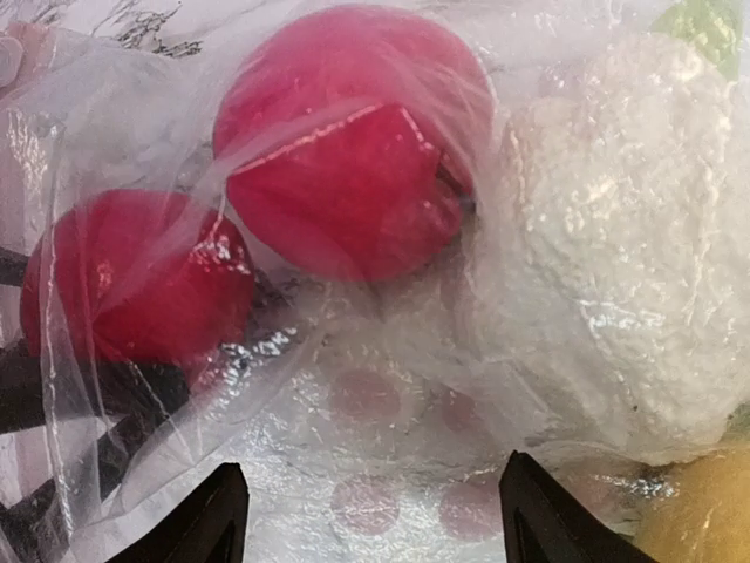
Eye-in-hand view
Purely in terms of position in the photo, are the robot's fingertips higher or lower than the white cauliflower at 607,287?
lower
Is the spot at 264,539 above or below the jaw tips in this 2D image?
below
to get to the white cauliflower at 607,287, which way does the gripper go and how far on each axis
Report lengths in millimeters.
45 mm right, 55 mm up, 0 mm back
